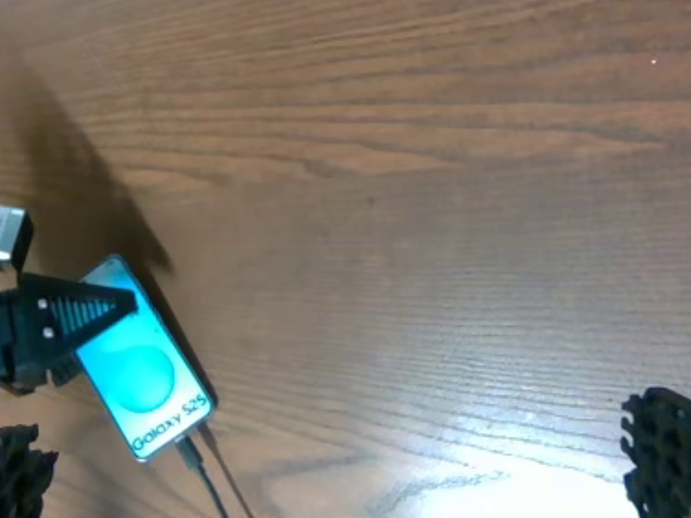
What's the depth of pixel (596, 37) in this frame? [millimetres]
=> 314
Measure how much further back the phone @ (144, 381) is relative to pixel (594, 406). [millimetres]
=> 108
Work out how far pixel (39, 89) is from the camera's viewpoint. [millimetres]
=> 518
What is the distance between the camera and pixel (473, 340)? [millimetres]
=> 352
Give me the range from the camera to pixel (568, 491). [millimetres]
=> 333
